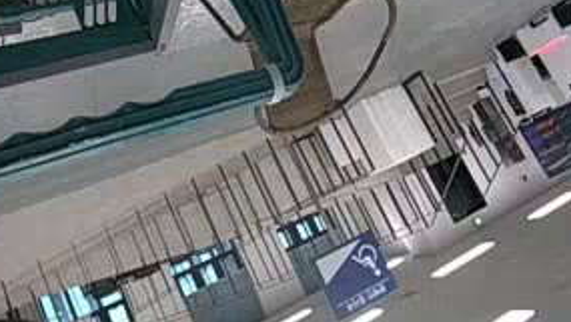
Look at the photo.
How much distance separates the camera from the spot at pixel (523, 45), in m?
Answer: 5.769 meters
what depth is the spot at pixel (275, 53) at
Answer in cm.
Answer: 19.6 centimeters
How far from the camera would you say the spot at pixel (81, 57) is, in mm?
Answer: 306 millimeters
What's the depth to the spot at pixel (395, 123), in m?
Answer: 5.117 meters
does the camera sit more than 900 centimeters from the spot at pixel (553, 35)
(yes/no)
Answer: no
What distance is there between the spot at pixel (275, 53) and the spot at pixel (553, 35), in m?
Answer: 6.504 meters
